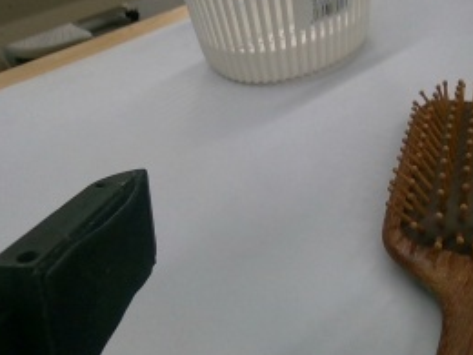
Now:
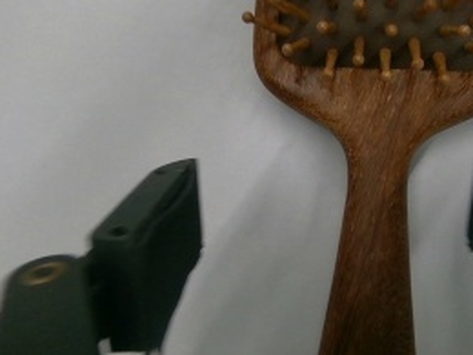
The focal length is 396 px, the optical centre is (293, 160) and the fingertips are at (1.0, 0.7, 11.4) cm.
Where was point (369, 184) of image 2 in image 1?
[459, 331]
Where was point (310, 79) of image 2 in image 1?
[420, 252]
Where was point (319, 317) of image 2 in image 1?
out of view
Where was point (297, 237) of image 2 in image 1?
out of view
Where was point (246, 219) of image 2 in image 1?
[351, 346]
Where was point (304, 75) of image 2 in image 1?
[417, 249]
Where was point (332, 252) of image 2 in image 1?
out of view
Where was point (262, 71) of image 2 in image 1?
[388, 241]
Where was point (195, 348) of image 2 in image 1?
out of view
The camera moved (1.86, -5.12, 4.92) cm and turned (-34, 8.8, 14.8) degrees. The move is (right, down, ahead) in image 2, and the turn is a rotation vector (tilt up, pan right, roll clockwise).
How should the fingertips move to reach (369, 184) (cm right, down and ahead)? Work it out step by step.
Same point in image 1: (459, 331)
Lens distortion: small
With the camera's turn undone = (459, 331) rotated by (34, -8.8, -14.8) degrees = (390, 49)
Shift in y = 49 − 184 = -135 px
Pixels from centre = 49 − 160 = -111 px
Depth = (focal length × move down − pixels from centre × move ahead) / shift = (396 × (-5.12) − (-111) × 4.92) / (-135) = (-2027.52 − (-546.12)) / (-135) = -1481.4 / (-135) = 11.0 cm
Right of the camera = (x − centre x) × depth / focal length = (369 − 293) × 11.0 / 396 = 2.1 cm
Down from the camera = (y − centre y) × depth / focal length = (184 − 160) × 11.0 / 396 = 0.7 cm
Offset = (right, down, depth) − fingertips = (2.1, 0.7, 11.0) − (1.0, 0.7, 11.4) = (1.1, 0.0, -0.4) cm
Between the fingers? yes
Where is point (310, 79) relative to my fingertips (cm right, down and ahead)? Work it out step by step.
Same point in image 1: (420, 252)
Lens distortion: small
With the camera's turn undone = (420, 252) rotated by (34, -8.8, -14.8) degrees = (348, -18)
Shift in y = -18 − 79 = -97 px
Pixels from centre = -18 − 160 = -178 px
Depth = (focal length × move down − pixels from centre × move ahead) / shift = (396 × (-5.12) − (-178) × 4.92) / (-97) = (-2027.52 − (-875.76)) / (-97) = -1151.76 / (-97) = 11.9 cm
Right of the camera = (x − centre x) × depth / focal length = (310 − 293) × 11.9 / 396 = 0.5 cm
Down from the camera = (y − centre y) × depth / focal length = (79 − 160) × 11.9 / 396 = -2.4 cm
Offset = (right, down, depth) − fingertips = (0.5, -2.4, 11.9) − (1.0, 0.7, 11.4) = (-0.5, -3.1, 0.5) cm
Between the fingers? no
